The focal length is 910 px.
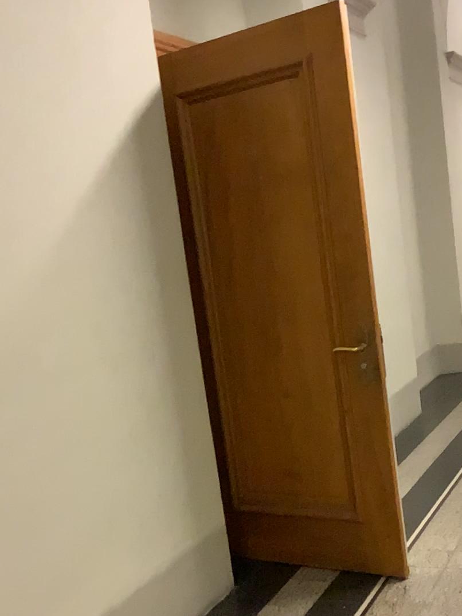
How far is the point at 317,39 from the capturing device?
3.73 m

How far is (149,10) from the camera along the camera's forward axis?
3876 millimetres

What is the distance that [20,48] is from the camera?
3004 mm

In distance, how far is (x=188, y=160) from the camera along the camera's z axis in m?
4.18

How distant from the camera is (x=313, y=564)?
4.07 m

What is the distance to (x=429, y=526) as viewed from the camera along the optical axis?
439 cm

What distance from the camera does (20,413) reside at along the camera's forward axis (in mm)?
2824

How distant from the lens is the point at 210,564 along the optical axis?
3.86m

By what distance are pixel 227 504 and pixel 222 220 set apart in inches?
51.5

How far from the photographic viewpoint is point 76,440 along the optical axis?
121 inches

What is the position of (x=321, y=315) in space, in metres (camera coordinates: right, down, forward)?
(0.39, 0.03, 3.88)

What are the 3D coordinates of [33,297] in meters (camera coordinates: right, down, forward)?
(-0.63, -0.03, 2.95)

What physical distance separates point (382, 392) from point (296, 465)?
0.57m

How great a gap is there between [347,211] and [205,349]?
3.16ft

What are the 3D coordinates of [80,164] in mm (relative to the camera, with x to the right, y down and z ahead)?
(-524, -498, 3255)
